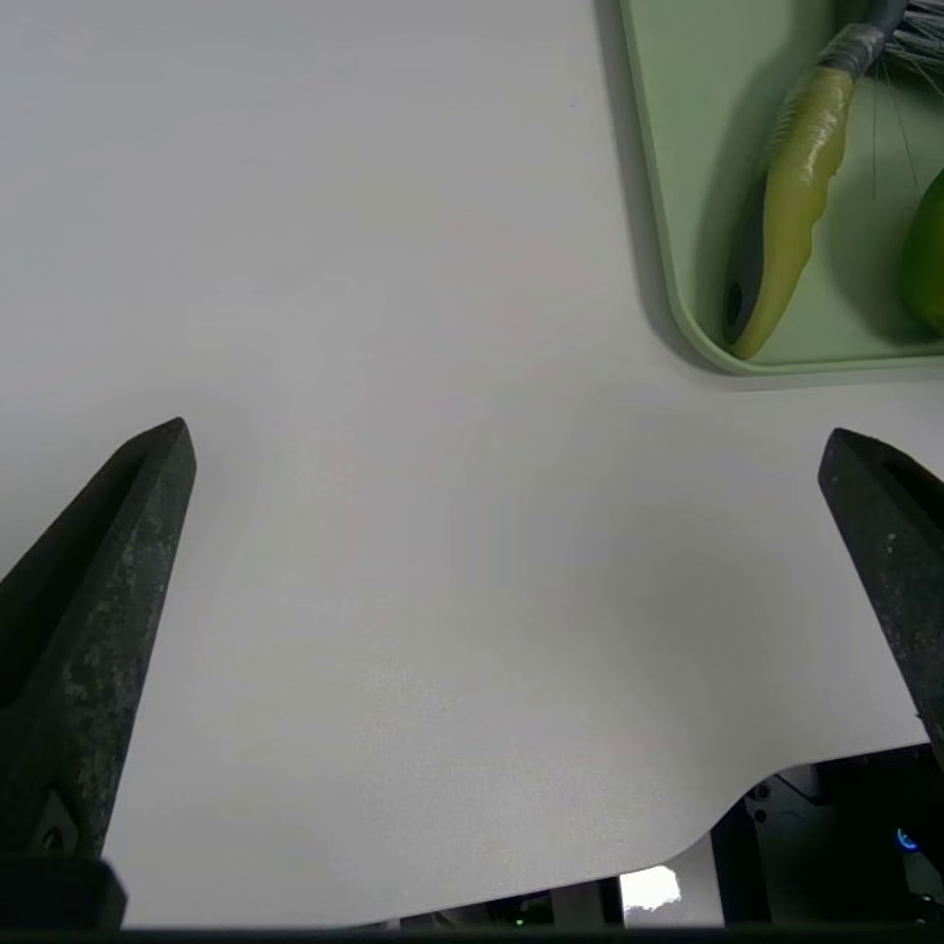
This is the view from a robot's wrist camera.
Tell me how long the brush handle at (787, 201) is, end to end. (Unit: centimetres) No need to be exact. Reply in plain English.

The estimated length of the brush handle at (787, 201) is 12 cm.

